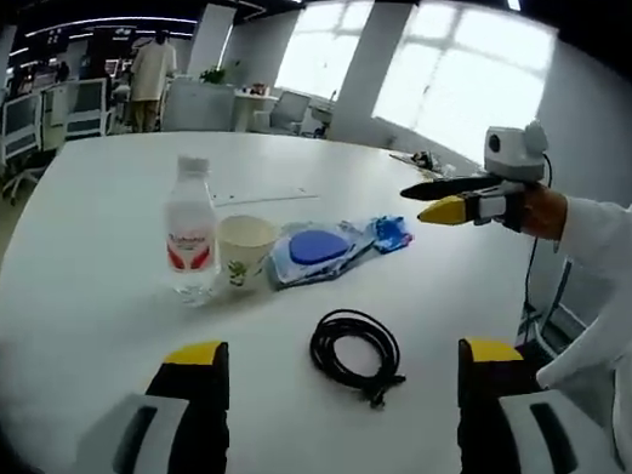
estimated depth of the spot at pixel 426,383: 0.26 meters
estimated depth of the spot at pixel 246,44: 4.51 meters
estimated depth of the spot at pixel 318,132: 3.04 meters
estimated depth of the spot at pixel 439,206: 0.23 meters
